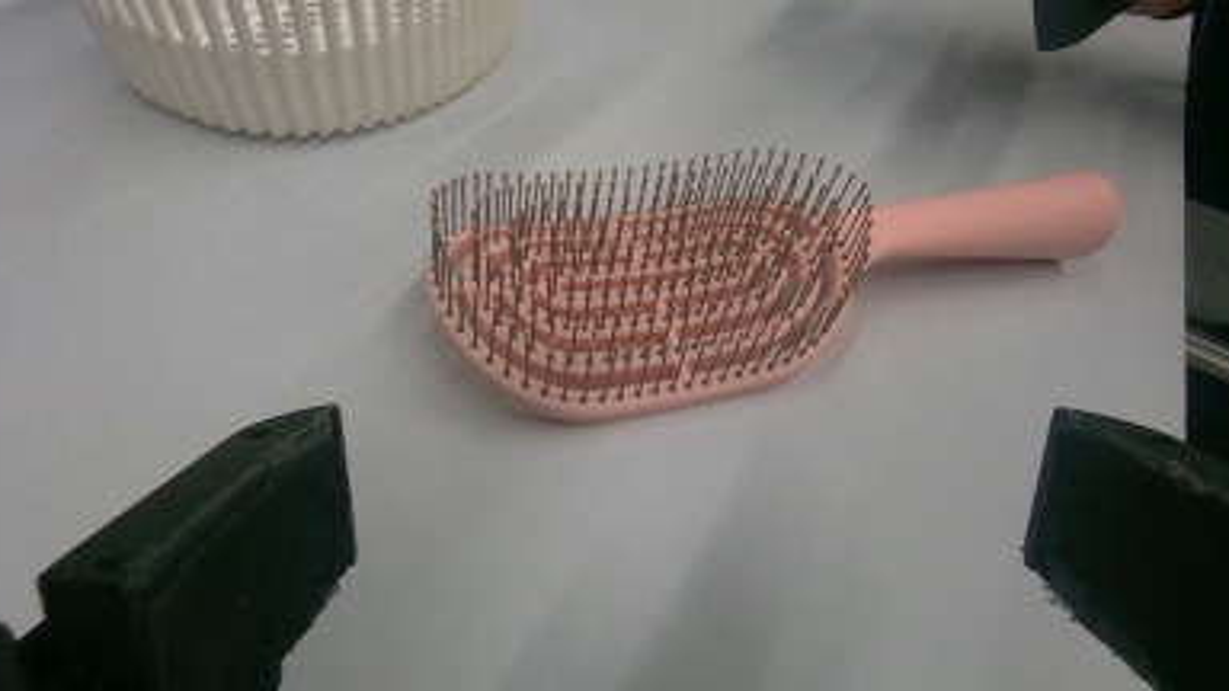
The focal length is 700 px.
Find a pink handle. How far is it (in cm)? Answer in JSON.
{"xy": [1048, 215], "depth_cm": 22.1}
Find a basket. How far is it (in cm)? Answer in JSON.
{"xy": [280, 68], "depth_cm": 20.3}
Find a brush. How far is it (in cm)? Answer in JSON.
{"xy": [644, 286], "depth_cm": 19.6}
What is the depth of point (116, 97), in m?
0.228
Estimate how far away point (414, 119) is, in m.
0.245
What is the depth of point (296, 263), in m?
0.196
